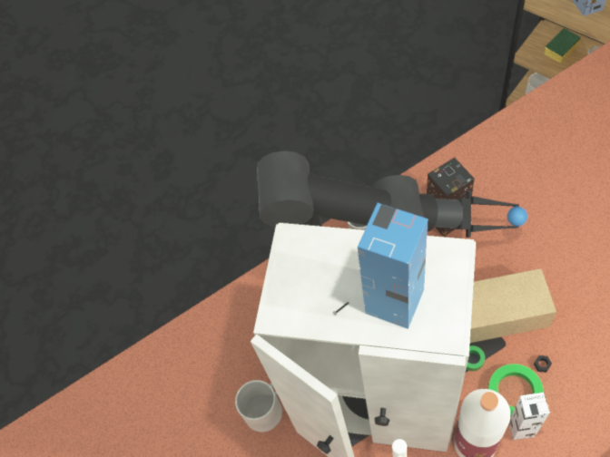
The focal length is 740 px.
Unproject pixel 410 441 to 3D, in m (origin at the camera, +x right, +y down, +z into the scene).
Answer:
(0.213, 0.429, 1.485)

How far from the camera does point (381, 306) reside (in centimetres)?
105.2

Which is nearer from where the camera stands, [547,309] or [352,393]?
[352,393]

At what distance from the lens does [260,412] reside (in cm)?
161.0

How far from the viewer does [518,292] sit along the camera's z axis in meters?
1.579

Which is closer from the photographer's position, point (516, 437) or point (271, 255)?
point (271, 255)

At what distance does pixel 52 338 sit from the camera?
2.657 metres

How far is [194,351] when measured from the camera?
170.2 centimetres

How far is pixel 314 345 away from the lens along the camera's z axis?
1.377m

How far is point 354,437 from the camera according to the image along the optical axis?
156.0cm

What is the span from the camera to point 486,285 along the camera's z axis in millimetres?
1597

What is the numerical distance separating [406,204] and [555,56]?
1248 mm

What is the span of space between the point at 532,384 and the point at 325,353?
490 mm

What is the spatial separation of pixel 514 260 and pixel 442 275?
660 millimetres

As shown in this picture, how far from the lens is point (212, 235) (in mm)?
2787

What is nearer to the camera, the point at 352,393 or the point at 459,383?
the point at 459,383

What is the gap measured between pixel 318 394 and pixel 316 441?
1.468 ft

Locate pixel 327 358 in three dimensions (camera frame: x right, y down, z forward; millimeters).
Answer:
(41, 239, 1361)

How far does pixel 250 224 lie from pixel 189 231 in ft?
0.767

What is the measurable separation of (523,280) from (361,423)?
465 millimetres

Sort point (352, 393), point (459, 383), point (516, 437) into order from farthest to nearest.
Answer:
point (516, 437) > point (352, 393) > point (459, 383)

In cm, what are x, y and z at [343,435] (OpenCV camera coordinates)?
(6.4, 34.3, 122.7)

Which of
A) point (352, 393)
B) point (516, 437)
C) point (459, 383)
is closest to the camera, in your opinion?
point (459, 383)
